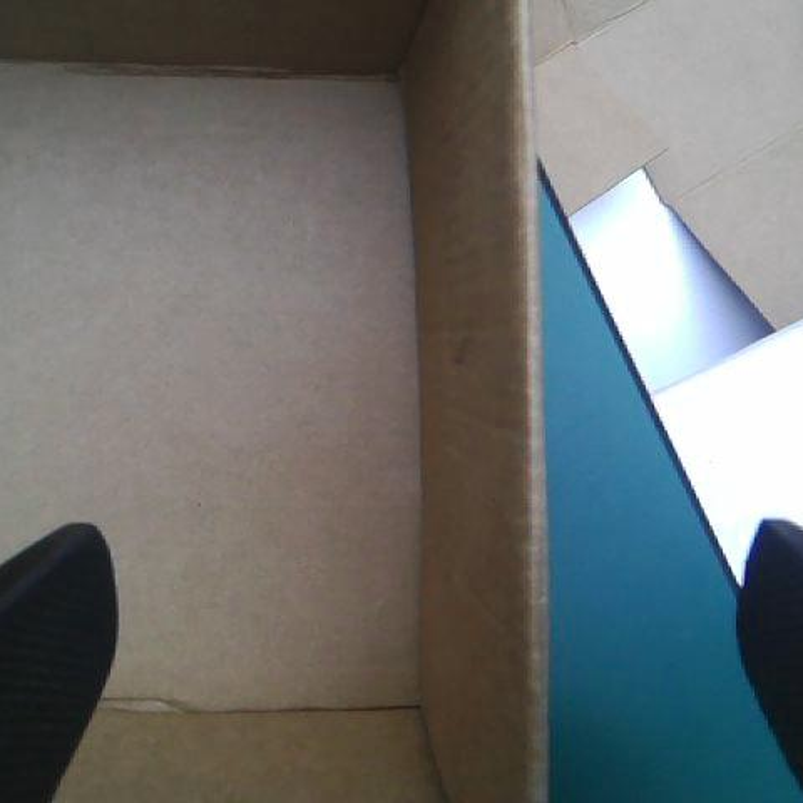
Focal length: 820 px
### Camera-to-teal-green cover @ 654,715 range (cm)?
25 cm

### distance gripper fingertips→the brown cardboard box @ 208,260 (cm)?
14 cm

### Where is the teal-green cover @ 654,715 vertically relative to where my hand is pointing, in the wrist camera image (cm)?
down: 11 cm

### L/R offset to the teal-green cover @ 654,715 from the tips (cm)?
right: 7 cm

